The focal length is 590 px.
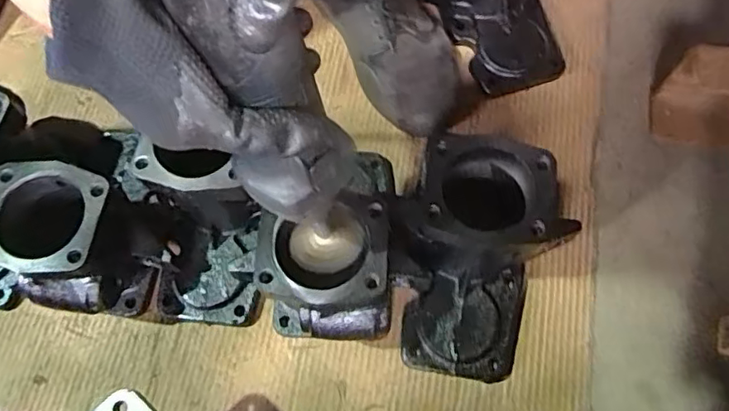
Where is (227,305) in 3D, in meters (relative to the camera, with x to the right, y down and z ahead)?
(-0.129, 0.093, 0.551)

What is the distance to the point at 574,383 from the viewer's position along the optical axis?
53.2 centimetres

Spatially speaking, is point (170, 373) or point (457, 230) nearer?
point (457, 230)

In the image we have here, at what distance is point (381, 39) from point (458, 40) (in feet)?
0.329

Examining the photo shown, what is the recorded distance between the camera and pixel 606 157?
606 mm

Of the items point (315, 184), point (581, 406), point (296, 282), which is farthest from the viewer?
point (581, 406)

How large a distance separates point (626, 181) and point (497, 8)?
223mm

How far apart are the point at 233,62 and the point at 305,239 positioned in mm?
202

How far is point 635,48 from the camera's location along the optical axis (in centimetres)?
64.6

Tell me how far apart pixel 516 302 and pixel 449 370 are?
0.090 meters

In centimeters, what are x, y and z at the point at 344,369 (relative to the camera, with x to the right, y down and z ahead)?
(-1.8, 14.9, 54.2)

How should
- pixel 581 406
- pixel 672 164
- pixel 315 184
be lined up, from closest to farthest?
pixel 315 184 < pixel 581 406 < pixel 672 164

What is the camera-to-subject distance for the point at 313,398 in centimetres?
53.4

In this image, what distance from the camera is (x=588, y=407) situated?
0.524 m

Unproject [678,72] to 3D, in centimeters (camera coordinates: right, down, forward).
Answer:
(30.4, -12.9, 57.6)

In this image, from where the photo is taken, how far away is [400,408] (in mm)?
533

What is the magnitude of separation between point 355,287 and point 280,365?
0.152 metres

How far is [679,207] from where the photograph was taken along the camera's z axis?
0.580 metres

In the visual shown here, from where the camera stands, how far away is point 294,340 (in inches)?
21.76

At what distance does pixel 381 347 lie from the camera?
21.66 inches

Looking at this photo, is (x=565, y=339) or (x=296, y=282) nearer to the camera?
(x=296, y=282)

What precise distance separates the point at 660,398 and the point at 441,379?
189 millimetres
